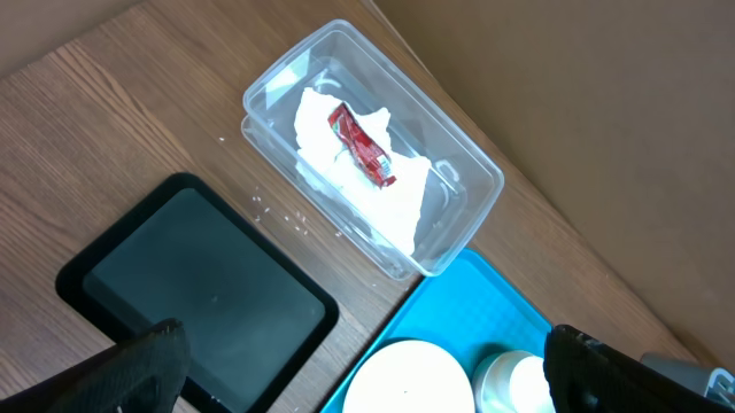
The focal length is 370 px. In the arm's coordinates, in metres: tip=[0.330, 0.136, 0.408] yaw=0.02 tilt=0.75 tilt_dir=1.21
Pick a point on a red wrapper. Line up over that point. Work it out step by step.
Red wrapper: at (371, 156)
Spot straight below the gripper: (262, 301)
Gap right in the image ≈ 0.134 m
Gap up in the image ≈ 0.201 m
Image right, in the arm's axes = (cos(yaw), sin(yaw)) = (cos(0.02), sin(0.02)) = (1.000, 0.020)
Image up, in the arm's axes = (-sin(yaw), cos(yaw)) = (-0.020, 1.000)
Move = gap right * image right + gap up * image up = 0.134 * (1.000, 0.020) + 0.201 * (-0.020, 1.000) = (0.130, 0.204) m
Goal = tip + move = (0.330, 0.136) + (0.130, 0.204) = (0.460, 0.340) m
Length of the move = sqrt(0.130^2 + 0.204^2) = 0.242 m
Lined up before the move (within 0.02 m)? 0.242 >= 0.02, so no
